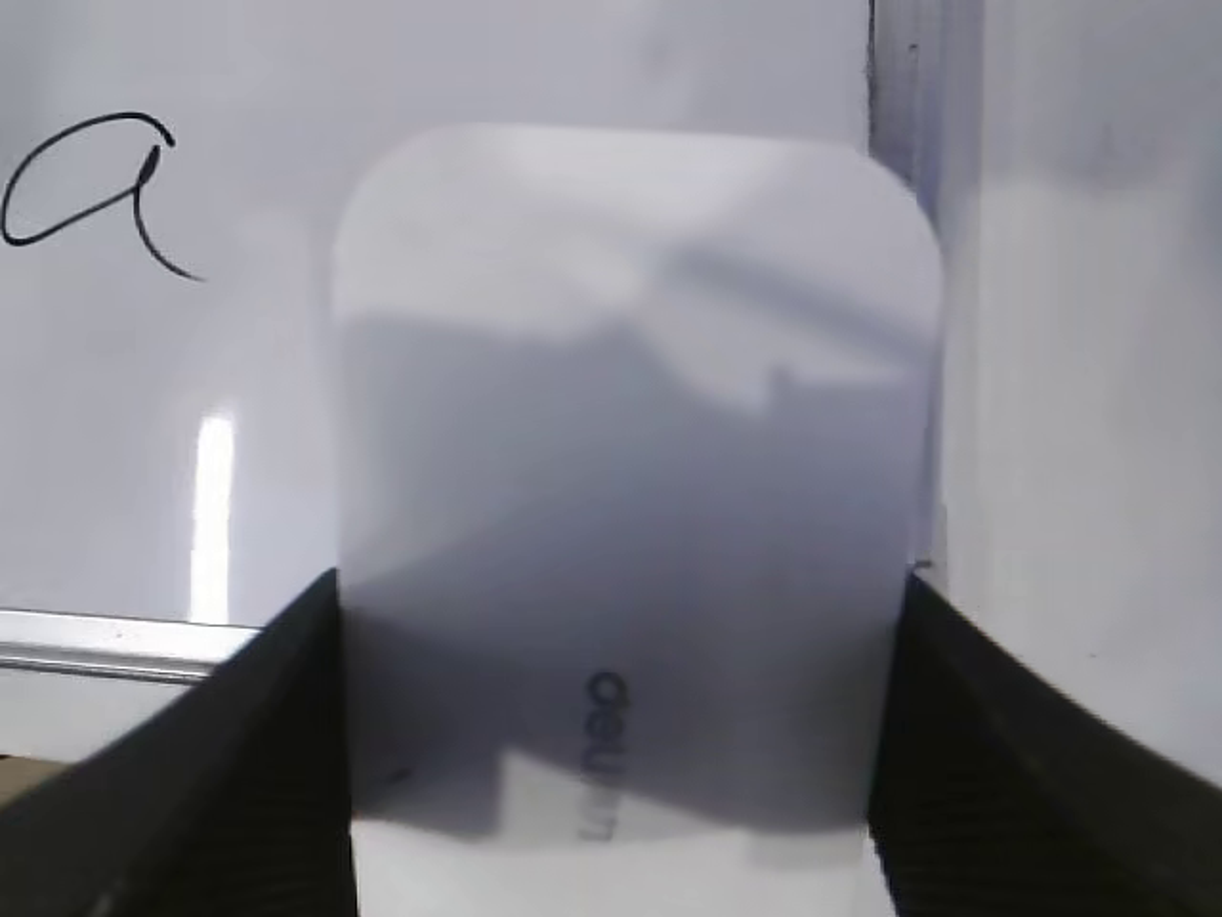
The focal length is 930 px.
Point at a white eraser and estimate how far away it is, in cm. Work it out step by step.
Location: (631, 440)
Opposite edges: (342, 520), (915, 520)
Apparent size = 915 − 342 = 573 px
True size ≈ 6.2 cm
Distance = focal length × true size ÷ apparent size = 930 × 6.2 ÷ 573 = 10.1 cm
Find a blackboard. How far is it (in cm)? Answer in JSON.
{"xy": [189, 383], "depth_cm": 29.2}
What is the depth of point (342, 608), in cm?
10.5
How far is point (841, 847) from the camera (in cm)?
11.1
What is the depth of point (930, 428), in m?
0.26
